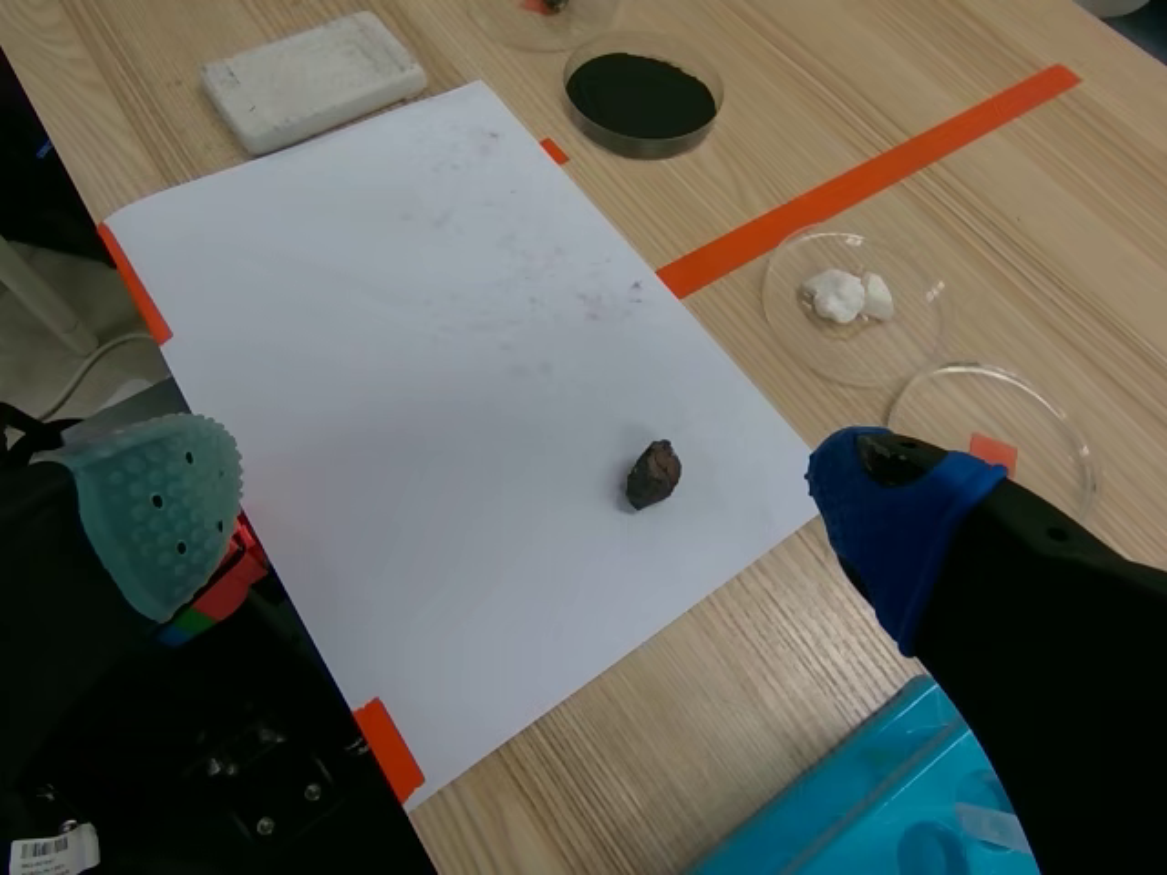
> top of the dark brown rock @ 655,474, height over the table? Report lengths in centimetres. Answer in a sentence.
Its top is 2.2cm up.
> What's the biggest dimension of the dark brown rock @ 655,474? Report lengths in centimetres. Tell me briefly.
Best guess, 2.8cm.
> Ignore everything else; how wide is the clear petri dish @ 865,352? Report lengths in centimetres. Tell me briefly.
Somewhere near 9.1cm.
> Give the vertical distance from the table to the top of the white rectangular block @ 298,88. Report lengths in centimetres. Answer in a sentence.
Its top is 1.7cm up.
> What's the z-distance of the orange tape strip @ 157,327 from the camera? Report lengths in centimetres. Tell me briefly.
31.3cm.
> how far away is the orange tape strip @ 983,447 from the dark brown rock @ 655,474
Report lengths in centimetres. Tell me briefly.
roughly 15.6cm
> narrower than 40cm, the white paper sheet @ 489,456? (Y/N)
Y.
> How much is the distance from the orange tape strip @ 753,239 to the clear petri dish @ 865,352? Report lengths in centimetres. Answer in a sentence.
I get 8.0cm.
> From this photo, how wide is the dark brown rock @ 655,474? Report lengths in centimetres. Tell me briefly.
Roughly 1.8cm.
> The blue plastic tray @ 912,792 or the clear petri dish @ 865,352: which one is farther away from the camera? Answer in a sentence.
The clear petri dish is more distant.
